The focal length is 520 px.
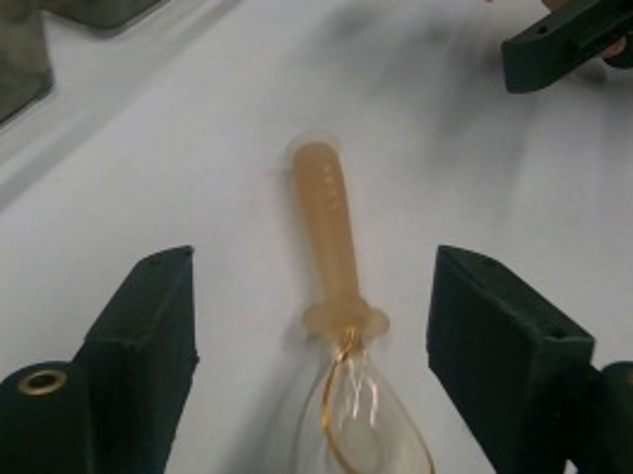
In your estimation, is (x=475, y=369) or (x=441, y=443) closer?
(x=475, y=369)

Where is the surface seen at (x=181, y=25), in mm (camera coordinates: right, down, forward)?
(-68, -107, 260)

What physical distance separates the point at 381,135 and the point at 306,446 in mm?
141

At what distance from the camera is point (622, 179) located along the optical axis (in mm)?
247

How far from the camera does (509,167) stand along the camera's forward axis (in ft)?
0.774

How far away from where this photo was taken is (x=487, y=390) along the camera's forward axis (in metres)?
0.081

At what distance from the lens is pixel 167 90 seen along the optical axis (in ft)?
0.737

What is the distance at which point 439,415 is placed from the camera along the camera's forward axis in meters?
0.154

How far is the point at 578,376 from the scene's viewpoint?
72 mm

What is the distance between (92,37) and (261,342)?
17.5 centimetres

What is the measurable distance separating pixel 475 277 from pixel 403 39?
0.769 ft

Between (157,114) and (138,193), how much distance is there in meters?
0.046

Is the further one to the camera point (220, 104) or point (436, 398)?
point (220, 104)

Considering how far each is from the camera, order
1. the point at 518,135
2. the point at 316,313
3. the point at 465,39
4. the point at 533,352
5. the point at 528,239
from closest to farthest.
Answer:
the point at 533,352
the point at 316,313
the point at 528,239
the point at 518,135
the point at 465,39

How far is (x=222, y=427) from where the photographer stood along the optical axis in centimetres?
13.7

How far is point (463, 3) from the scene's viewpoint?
335 millimetres

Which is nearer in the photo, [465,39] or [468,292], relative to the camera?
[468,292]

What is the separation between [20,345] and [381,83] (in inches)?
7.77

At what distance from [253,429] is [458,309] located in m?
0.075

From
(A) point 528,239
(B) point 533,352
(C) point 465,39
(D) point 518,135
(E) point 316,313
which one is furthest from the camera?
(C) point 465,39

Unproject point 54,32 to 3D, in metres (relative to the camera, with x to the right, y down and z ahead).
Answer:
(-0.123, -0.096, 0.236)

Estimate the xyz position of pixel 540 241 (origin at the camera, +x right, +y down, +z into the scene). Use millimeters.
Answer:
(86, 2, 210)

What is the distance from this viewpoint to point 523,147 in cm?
24.8
